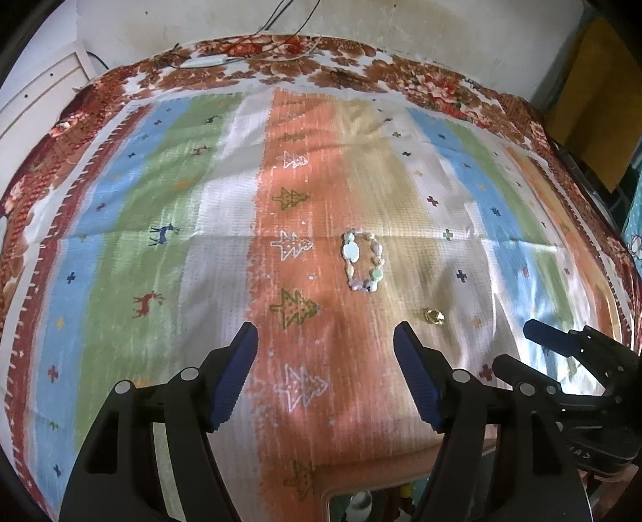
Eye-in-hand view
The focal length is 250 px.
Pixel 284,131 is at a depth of 35.5 centimeters.
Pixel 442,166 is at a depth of 36.8 centimeters.
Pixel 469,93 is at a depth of 63.5 centimeters.
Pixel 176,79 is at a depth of 45.9 centimeters.
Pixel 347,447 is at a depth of 15.3 centimeters.
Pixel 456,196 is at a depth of 32.6 centimeters.
